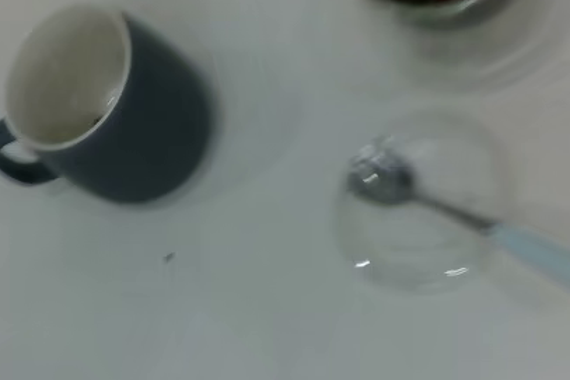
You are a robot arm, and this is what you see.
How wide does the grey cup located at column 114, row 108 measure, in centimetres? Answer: 11 centimetres.
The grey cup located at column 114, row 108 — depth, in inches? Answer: 16 inches.
